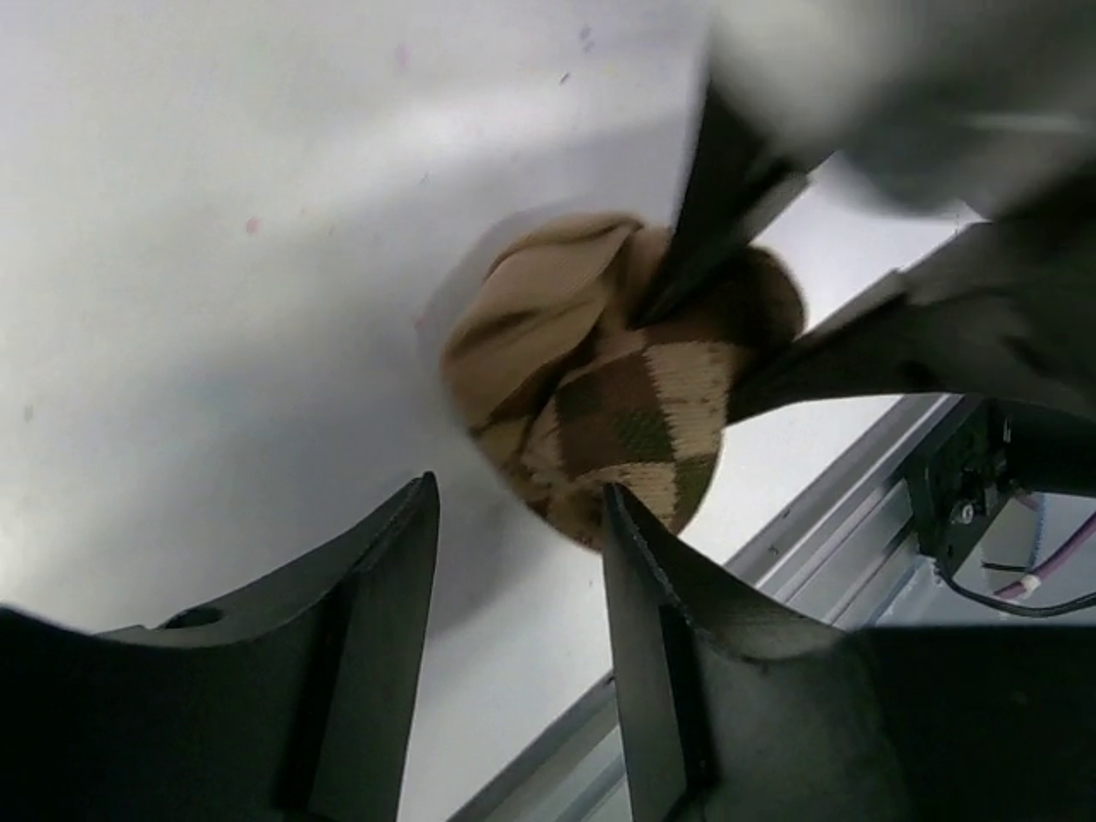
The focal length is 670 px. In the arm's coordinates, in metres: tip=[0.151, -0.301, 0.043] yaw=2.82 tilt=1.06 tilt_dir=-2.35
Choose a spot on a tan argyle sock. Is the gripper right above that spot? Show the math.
Tan argyle sock: pixel (576, 401)
Spot straight below the gripper: (446, 484)
Error right in the picture ≈ 0.017 m
Error up in the picture ≈ 0.022 m
Picture right, in the arm's axes = (cos(yaw), sin(yaw)) = (cos(2.82), sin(2.82)) = (-0.949, 0.316)
Picture up, in the arm's axes = (-sin(yaw), cos(yaw)) = (-0.316, -0.949)
Move = error right × picture right + error up × picture up = 0.017 × (-0.949, 0.316) + 0.022 × (-0.316, -0.949) = (-0.023, -0.016) m
Target = tip + move = (0.151, -0.301) + (-0.023, -0.016) = (0.128, -0.317) m
Distance to move = √((-0.023)² + (-0.016)²) = 0.028 m
Lined up (within 0.02 m)? 0.028 ≥ 0.02, so no
